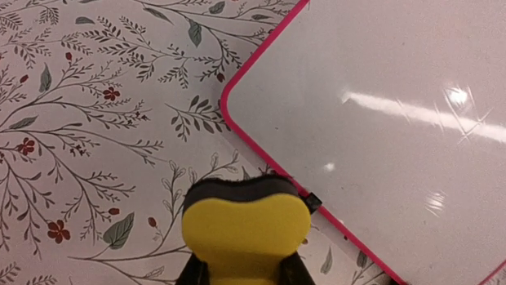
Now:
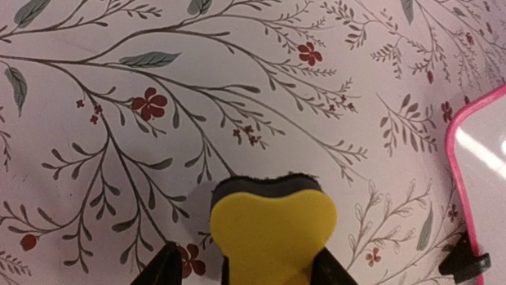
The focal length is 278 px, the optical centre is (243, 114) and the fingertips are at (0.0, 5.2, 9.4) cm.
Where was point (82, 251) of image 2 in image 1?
[4, 237]
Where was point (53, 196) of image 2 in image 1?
out of view
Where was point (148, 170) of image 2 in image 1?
[30, 181]
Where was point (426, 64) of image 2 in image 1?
[215, 70]
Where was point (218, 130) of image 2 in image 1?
[62, 151]
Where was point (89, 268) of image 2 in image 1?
[9, 247]
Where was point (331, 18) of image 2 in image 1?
[126, 66]
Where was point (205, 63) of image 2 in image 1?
[51, 117]
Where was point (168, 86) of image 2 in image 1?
[34, 135]
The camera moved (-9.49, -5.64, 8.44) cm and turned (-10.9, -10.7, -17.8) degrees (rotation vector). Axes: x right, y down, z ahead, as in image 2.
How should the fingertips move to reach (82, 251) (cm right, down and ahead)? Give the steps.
Match in image 1: (4, 237)
Lens distortion: noticeable, but triangulation still works here
Corrected for the turn = (4, 237) rotated by (10.9, 10.7, 17.8) degrees = (75, 110)
Shift in y = 110 − 251 = -141 px
Pixels from centre = 110 − 114 = -4 px
Depth = (focal length × move down − pixels from centre × move ahead) / shift = (278 × (-5.64) − (-4) × 8.44) / (-141) = (-1567.92 − (-33.76)) / (-141) = -1534.16 / (-141) = 10.9 cm
Right of the camera ≈ -7.9 cm
Down from the camera ≈ 6.7 cm
From the fingertips = (right, down, depth) − fingertips = (-7.9, 6.7, 10.9) − (0.0, 5.2, 9.4) = (-7.9, 1.5, 1.5) cm
Between the fingers? no
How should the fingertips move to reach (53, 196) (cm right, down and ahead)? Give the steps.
Match in image 1: out of view, so can't triangulate
Depth ≈ 10.6 cm
Right of the camera ≈ -8.9 cm
Down from the camera ≈ 3.9 cm
From the fingertips = (right, down, depth) − fingertips = (-8.9, 3.9, 10.6) − (0.0, 5.2, 9.4) = (-8.9, -1.3, 1.2) cm
Between the fingers? no
